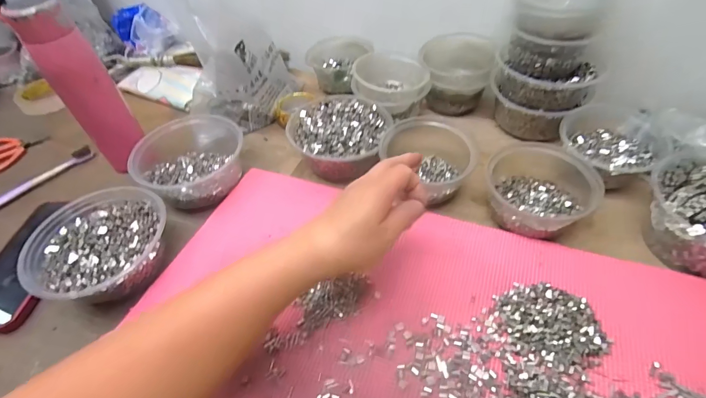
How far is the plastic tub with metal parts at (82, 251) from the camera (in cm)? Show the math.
Edge pixels: (19, 252), (163, 251)
Real size ≈ 15.6 cm
Apparent size = √((163 - 19)² + (252 - 251)²) = 144 px
Focal length ≈ 370 px
Depth = focal length · real size / apparent size = 370 · 15.6 / 144 = 40.1 cm
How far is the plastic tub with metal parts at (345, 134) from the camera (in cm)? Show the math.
Edge pixels: (285, 125), (392, 125)
Real size ≈ 14.6 cm
Apparent size = 392 - 285 = 107 px
Depth = focal length · real size / apparent size = 370 · 14.6 / 107 = 50.5 cm
